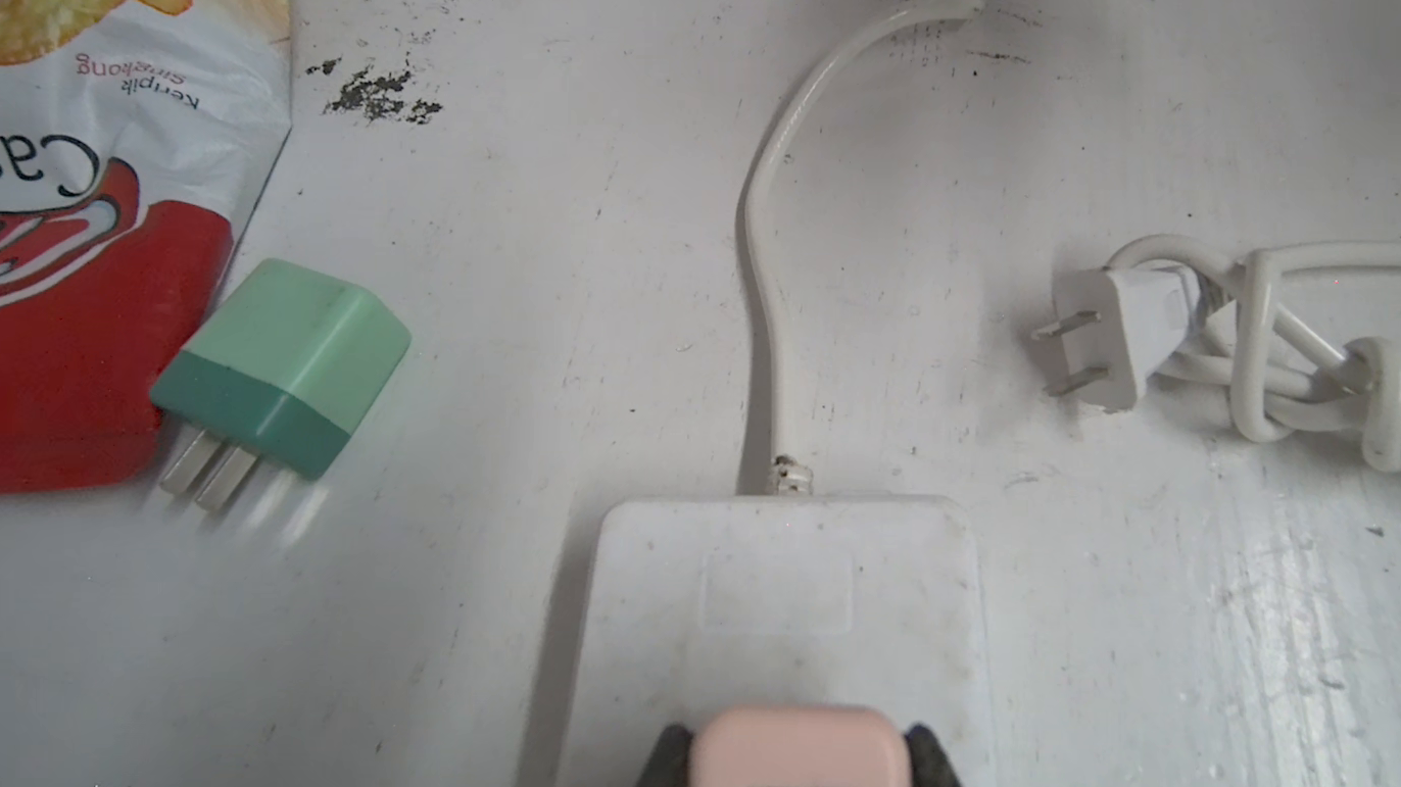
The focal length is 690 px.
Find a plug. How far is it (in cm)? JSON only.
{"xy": [279, 375], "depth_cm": 17.2}
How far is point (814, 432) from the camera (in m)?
0.180
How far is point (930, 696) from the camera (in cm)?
12.3
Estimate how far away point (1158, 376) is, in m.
0.179
